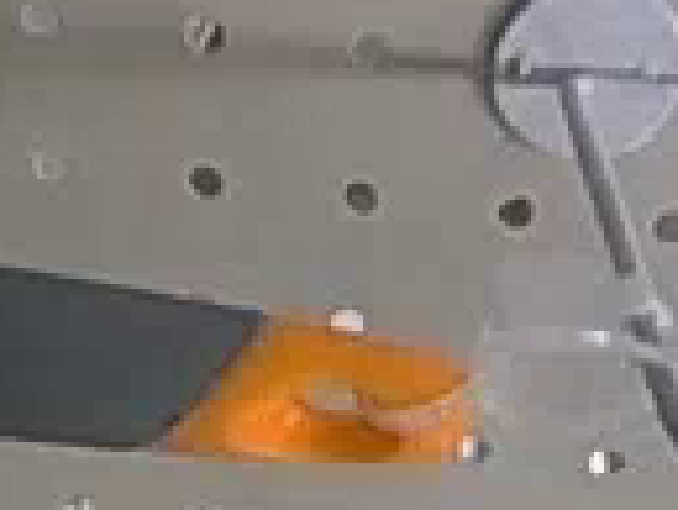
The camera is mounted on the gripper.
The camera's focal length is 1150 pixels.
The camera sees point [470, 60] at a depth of 198 millimetres.
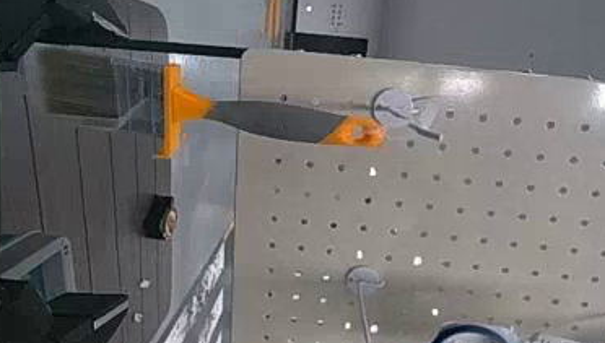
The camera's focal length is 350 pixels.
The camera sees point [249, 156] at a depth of 327 millimetres.
